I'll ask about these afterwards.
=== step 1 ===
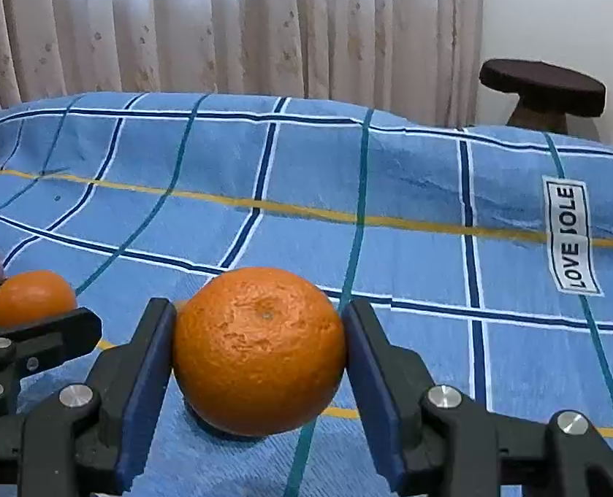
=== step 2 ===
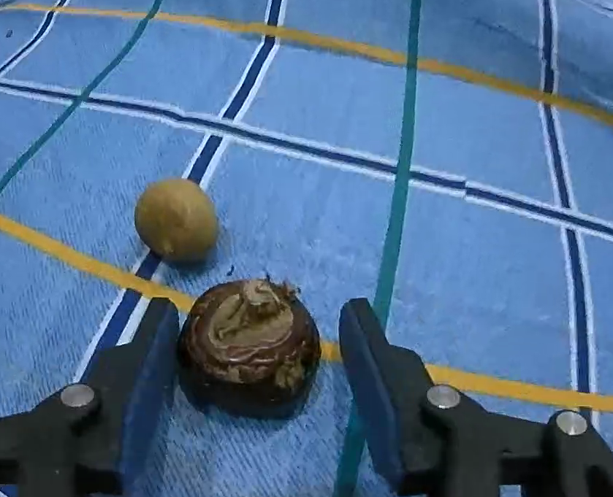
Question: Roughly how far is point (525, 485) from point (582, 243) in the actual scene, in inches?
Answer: roughly 4.8 in

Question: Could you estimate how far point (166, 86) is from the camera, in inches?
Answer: roughly 7.8 in

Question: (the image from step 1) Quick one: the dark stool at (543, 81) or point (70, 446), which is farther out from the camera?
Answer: the dark stool at (543, 81)

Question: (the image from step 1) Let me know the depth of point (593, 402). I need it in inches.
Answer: roughly 7.1 in

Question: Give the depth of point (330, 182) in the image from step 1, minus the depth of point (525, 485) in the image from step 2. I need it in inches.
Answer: 10.1 in

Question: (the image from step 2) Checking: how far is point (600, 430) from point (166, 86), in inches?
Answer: roughly 9.1 in

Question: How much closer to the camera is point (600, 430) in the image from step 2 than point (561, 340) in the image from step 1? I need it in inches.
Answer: 4.0 in

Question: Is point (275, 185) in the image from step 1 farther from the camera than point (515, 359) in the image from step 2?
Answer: yes

